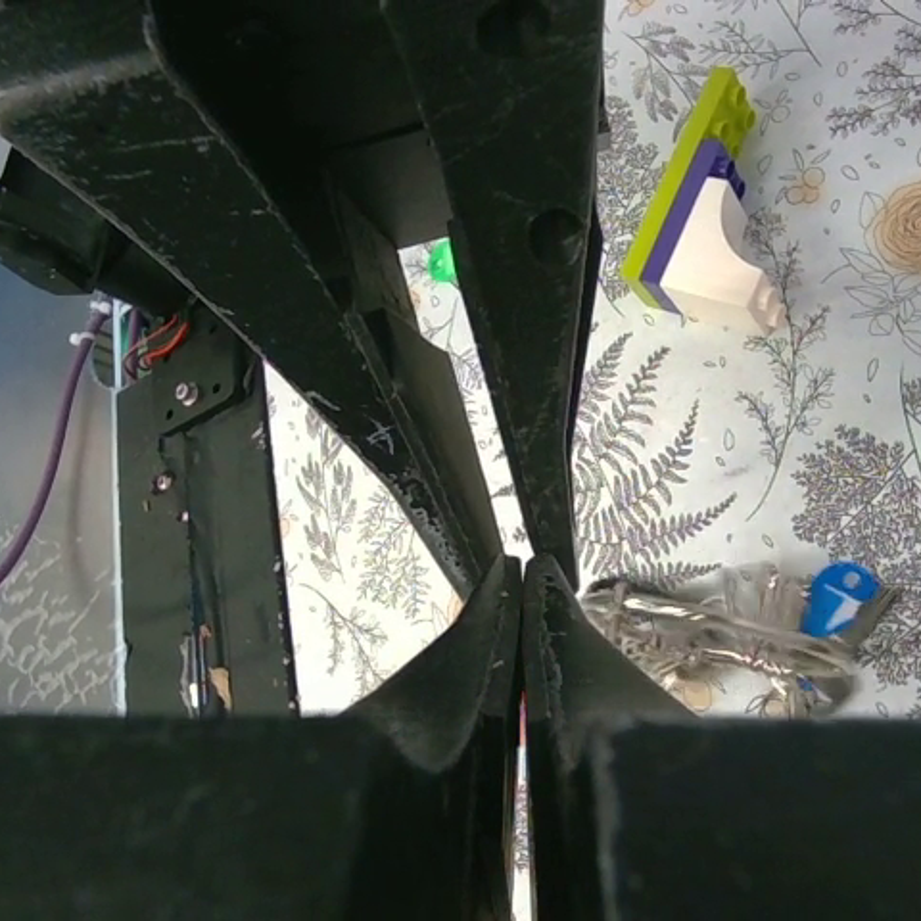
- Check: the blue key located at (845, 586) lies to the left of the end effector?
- nope
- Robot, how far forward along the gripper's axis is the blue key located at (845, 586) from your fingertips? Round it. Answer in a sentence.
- The forward distance from the fingertips along the tool axis to the blue key located at (845, 586) is 0.08m.
